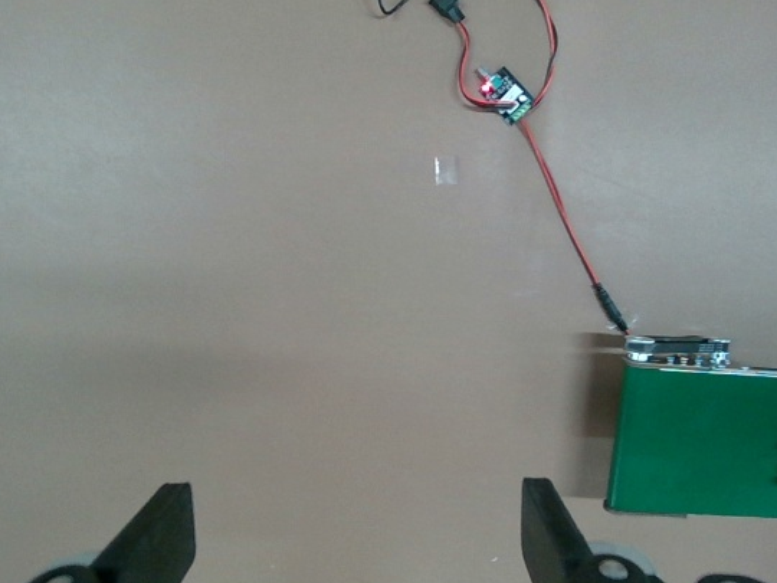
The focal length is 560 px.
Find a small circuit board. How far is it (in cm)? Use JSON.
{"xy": [498, 88], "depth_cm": 55.8}
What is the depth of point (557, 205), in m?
0.58
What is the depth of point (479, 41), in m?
0.56
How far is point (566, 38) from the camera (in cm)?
56.3
